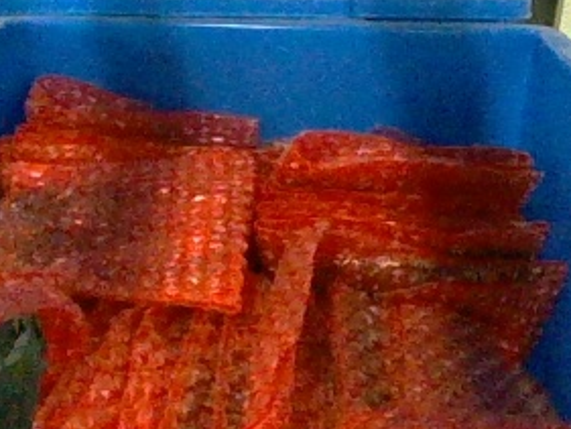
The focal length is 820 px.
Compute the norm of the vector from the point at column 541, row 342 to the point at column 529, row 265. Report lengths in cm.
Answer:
4.6 centimeters.
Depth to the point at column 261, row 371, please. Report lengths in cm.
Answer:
32.0 centimeters.
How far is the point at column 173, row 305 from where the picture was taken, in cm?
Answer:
36.2 centimeters.
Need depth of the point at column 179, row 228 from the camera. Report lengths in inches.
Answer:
15.5 inches.
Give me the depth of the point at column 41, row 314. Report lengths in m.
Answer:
0.318 meters.
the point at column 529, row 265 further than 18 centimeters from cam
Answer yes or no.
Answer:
Yes.
